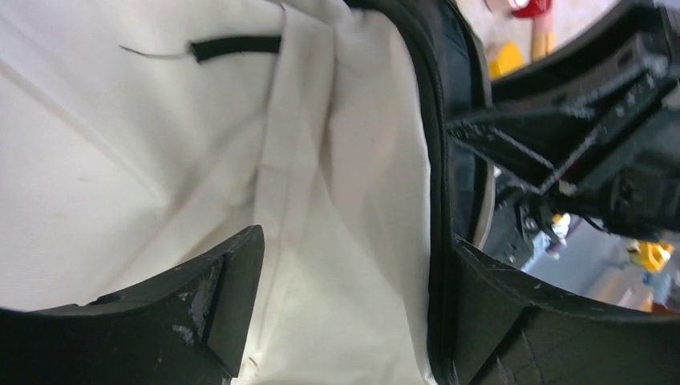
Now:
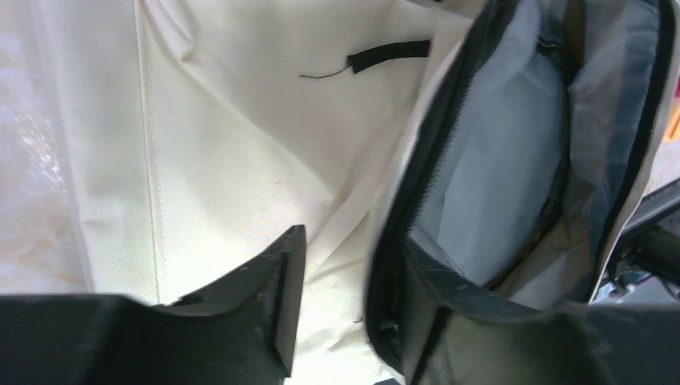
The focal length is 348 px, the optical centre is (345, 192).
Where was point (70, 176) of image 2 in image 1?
out of view
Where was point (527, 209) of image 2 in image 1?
hidden
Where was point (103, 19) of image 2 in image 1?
out of view
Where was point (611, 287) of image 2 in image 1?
[545, 241]
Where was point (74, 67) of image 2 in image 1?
out of view
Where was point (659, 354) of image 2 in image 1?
on the gripper
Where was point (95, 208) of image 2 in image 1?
out of view
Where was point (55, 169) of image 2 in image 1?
out of view
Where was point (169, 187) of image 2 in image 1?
out of view
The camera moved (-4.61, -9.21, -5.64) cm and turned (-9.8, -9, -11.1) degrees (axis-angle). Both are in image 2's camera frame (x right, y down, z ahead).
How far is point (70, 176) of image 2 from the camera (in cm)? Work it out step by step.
Match in image 1: out of view, so can't triangulate
Depth by eye ~ 17.9 cm
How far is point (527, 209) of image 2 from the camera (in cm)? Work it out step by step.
Match in image 1: hidden, so can't triangulate
Depth by eye ~ 30.1 cm
